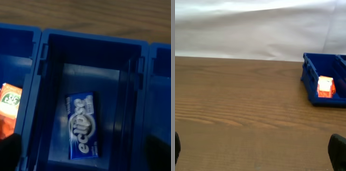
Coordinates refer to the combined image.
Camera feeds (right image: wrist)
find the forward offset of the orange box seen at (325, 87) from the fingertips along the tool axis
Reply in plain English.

The axial distance from the jaws to the orange box seen at (325, 87) is 272 mm.

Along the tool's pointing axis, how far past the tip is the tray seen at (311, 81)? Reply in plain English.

The forward offset of the tray seen at (311, 81) from the gripper's fingertips along the tool axis is 290 mm.

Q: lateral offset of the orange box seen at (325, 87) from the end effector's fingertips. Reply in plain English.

To line the gripper up with the orange box seen at (325, 87), it needs to move 164 mm to the right.

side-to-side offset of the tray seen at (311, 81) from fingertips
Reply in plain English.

Measured sideways from the fingers, the position of the tray seen at (311, 81) is 132 mm to the right.

